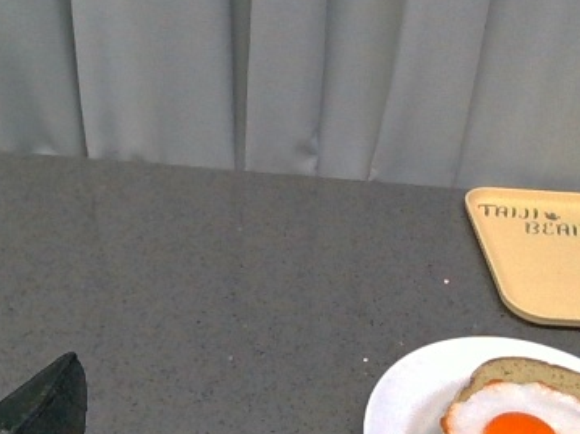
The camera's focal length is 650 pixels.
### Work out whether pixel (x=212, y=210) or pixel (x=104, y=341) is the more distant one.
Pixel (x=212, y=210)

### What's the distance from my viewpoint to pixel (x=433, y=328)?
~528 mm

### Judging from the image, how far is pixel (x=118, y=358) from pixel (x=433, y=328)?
~253 mm

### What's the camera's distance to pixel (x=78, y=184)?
~725 mm

